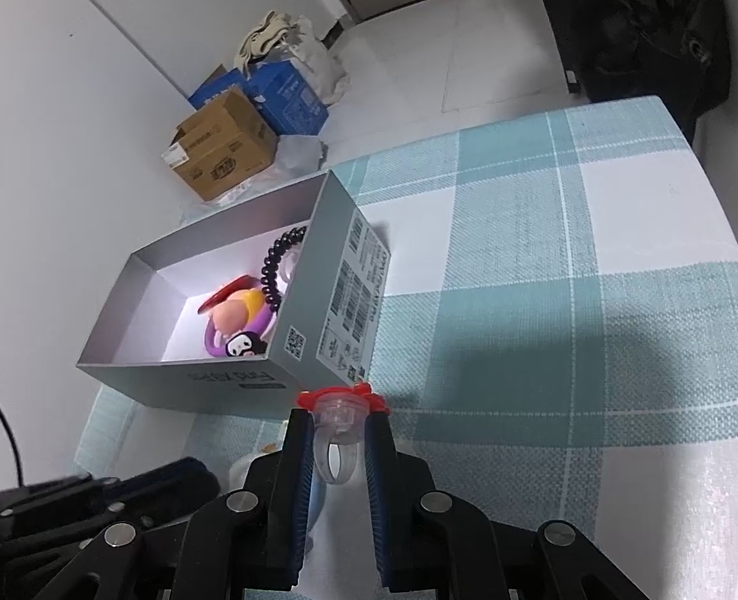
Q1. In this picture, how far from the camera is the point at <34, 235> in centimeters?
A1. 73.3 centimeters.

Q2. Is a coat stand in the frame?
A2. no

Q3. depth from camera for the point at <604, 374>
Give it in centimeters.
A3. Looks like 12.9 centimeters.

Q4. Give a pixel on the grey open box, and its distance along the optical axis in centimeters. Don't guess: give "null" if it isn't shown.
A4. <225, 382>, 15.4 centimeters

